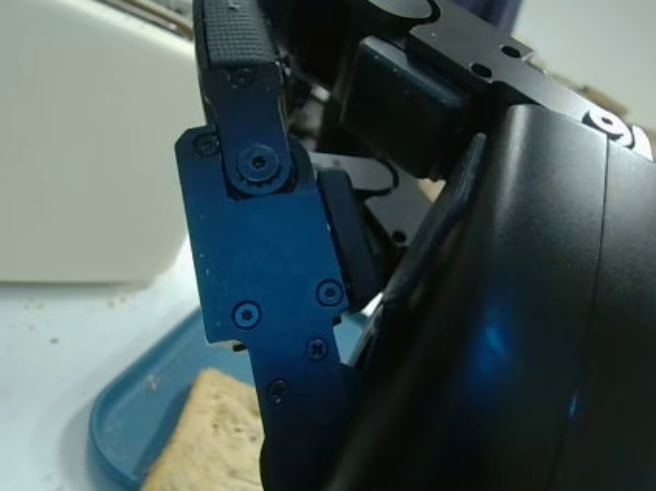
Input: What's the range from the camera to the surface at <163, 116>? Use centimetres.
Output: 26.7 centimetres
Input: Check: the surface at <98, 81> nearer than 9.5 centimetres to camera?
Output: no
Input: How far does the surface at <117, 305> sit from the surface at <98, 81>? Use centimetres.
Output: 14.4 centimetres
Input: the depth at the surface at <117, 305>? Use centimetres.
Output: 31.3 centimetres
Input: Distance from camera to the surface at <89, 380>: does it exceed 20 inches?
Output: no
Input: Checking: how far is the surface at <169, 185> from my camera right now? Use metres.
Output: 0.301 metres
